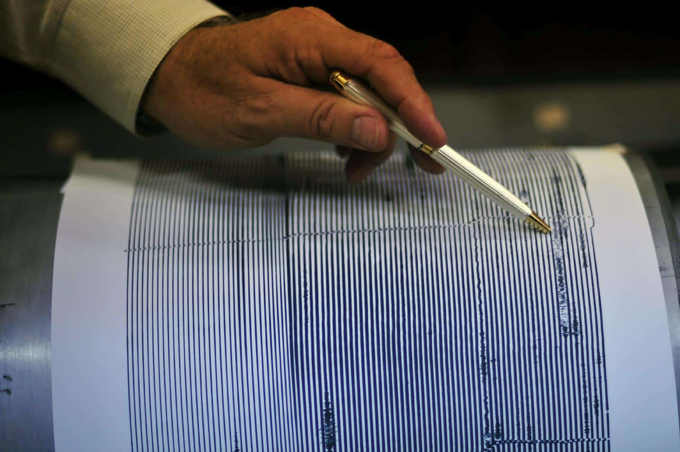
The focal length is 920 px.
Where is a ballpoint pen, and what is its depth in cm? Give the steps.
Pixel: (441, 152)
Opposite edges: (330, 75), (549, 230)
Size in the image = sqrt((549 - 330)^2 + (230 - 75)^2) = 268 px
True size ≈ 13.2 cm
Distance from the camera = focal length * true size / size in the image = 920 * 13.2 / 268 = 45.3 cm
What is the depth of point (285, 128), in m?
0.464
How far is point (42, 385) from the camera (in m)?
0.432
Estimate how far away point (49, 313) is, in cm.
43.6
